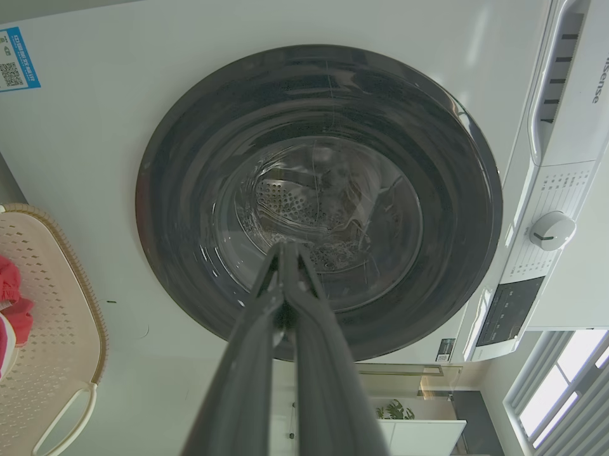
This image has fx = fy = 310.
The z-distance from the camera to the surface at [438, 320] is 47.7 cm.
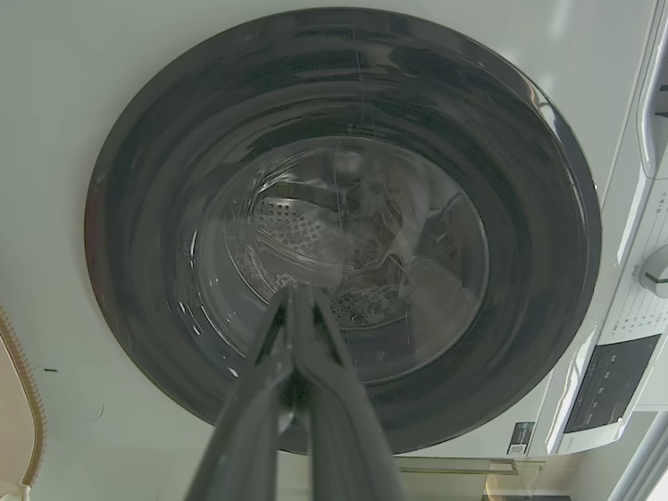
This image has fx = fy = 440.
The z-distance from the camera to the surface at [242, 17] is 34.7 cm.
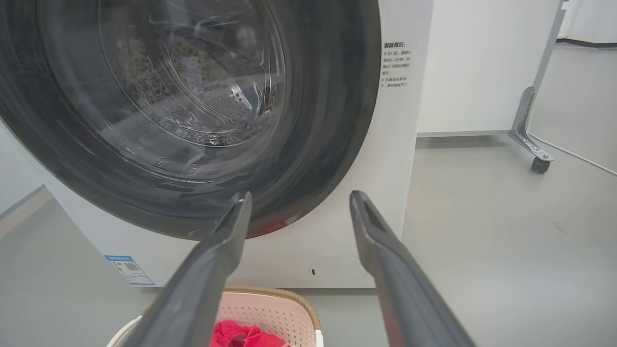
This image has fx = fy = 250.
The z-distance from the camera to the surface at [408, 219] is 70.1 cm.
